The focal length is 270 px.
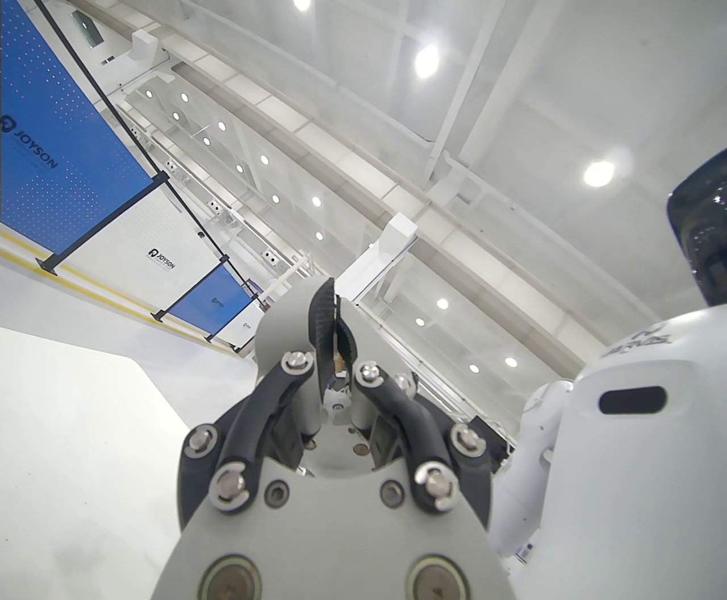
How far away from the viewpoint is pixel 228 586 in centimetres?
5.0

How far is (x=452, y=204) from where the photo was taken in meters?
4.783

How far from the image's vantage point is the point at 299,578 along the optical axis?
0.051m

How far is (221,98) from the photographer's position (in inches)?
233.12
